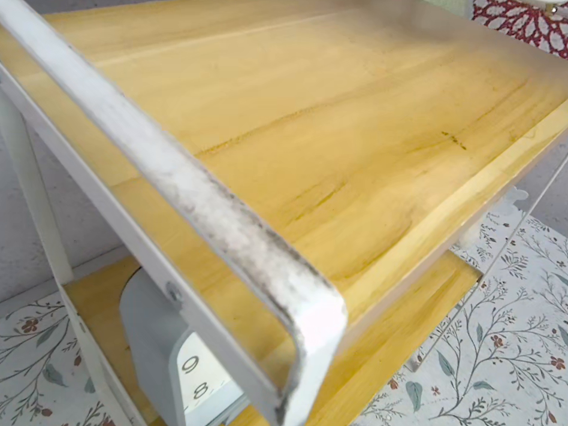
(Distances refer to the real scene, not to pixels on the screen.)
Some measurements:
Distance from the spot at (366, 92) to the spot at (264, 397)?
roughly 5.5 inches
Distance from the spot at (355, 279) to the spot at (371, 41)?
roughly 6.6 inches
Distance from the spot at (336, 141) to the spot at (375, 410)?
roughly 14.0 inches
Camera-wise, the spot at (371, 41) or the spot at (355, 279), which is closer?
the spot at (355, 279)
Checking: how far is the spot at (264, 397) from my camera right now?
roughly 3.3 inches
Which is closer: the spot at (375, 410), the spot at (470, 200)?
the spot at (470, 200)
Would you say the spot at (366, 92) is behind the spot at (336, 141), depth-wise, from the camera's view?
yes
